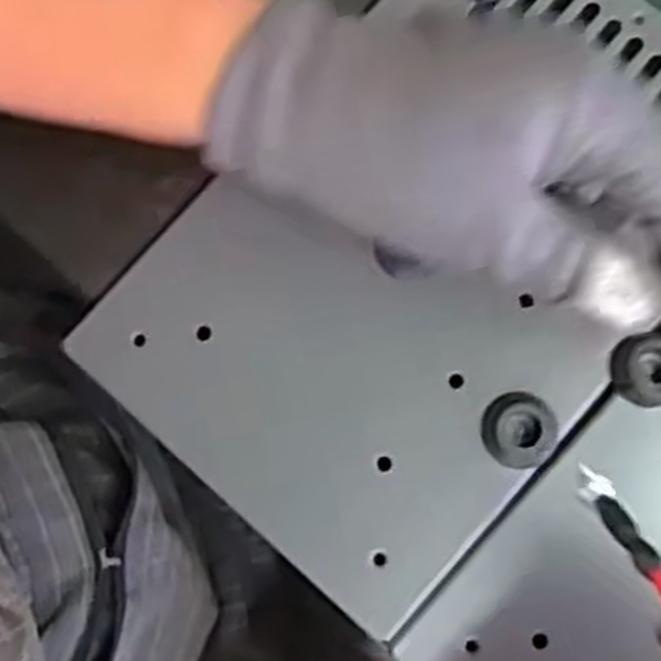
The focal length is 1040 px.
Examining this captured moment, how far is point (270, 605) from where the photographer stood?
0.53 metres

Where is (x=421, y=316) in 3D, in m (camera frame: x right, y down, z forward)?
(0.031, -0.005, 0.358)

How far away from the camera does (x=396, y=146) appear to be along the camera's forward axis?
0.893 feet

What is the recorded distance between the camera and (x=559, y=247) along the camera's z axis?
27.4 cm

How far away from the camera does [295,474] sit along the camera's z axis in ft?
1.17

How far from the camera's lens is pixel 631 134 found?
0.871 feet

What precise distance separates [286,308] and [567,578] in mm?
130

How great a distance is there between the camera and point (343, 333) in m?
0.36

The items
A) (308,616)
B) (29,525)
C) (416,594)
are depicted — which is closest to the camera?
(416,594)

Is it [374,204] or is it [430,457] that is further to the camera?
[430,457]

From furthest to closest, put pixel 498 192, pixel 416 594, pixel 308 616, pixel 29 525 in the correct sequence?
pixel 308 616
pixel 29 525
pixel 416 594
pixel 498 192

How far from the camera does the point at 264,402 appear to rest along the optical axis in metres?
0.36

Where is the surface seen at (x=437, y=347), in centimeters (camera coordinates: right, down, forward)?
(3.7, 0.6, 35.7)

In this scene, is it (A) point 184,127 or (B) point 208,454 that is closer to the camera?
(A) point 184,127

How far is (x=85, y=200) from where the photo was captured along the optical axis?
15.02 inches

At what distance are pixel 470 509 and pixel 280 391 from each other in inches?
2.96

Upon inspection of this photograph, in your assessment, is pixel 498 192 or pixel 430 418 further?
pixel 430 418

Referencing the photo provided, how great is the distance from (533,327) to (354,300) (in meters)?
0.06

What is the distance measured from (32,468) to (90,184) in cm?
11.6

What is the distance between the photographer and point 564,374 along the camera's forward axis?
0.35 meters

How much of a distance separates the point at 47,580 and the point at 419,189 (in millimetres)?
234

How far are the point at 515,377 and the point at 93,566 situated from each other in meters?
0.19

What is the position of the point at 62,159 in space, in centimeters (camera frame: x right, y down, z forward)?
(-9.8, -6.3, 38.2)
